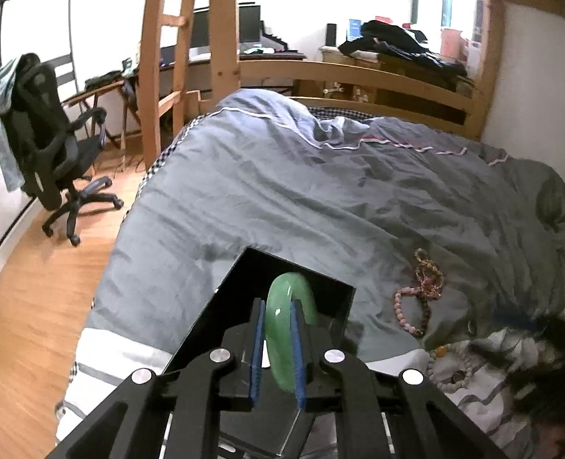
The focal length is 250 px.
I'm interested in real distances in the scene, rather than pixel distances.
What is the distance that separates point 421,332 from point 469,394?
0.102 metres

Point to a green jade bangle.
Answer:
[279,331]

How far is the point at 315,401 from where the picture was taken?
0.189ft

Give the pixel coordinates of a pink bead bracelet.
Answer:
(404, 310)

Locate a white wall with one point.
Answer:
(547, 99)

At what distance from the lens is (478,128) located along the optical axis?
0.847 metres

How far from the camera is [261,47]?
4.972 ft

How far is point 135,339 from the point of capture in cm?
19.7

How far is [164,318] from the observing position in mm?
222

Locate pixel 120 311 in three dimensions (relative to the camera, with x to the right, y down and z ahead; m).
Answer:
(-0.167, 0.081, 0.211)

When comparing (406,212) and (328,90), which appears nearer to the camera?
(406,212)

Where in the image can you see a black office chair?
(52, 140)

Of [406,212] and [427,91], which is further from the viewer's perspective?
[427,91]

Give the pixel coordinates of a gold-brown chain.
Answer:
(430, 275)

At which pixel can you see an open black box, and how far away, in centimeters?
(236, 304), 24.9 centimeters

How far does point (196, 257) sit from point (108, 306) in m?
0.126

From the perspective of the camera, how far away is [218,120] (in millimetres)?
470

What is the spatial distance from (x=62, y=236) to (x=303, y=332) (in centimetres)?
165.0

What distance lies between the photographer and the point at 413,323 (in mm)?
260

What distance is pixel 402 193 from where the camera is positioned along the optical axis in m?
0.415

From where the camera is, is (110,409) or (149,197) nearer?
(110,409)

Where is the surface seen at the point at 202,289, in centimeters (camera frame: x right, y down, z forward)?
(-8.9, 6.7, 26.8)

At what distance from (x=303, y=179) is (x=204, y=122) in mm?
240
